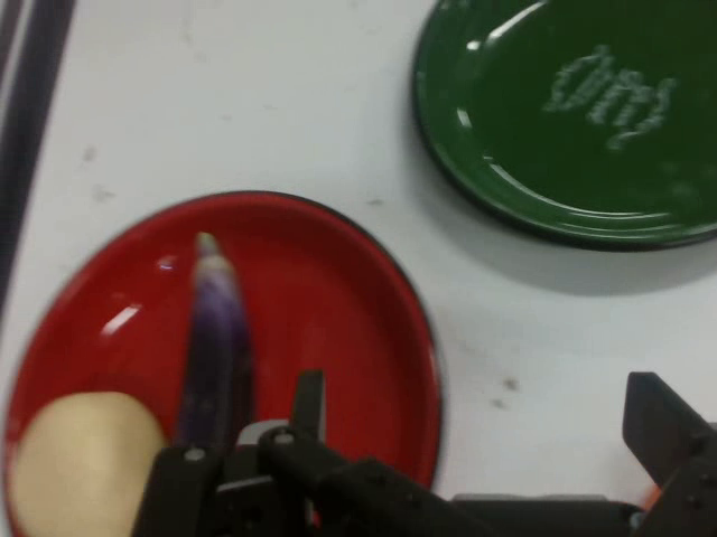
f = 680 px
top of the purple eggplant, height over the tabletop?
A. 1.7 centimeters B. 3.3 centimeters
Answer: B
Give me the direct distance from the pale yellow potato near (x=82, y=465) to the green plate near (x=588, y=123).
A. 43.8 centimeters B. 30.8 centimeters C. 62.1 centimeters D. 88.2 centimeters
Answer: B
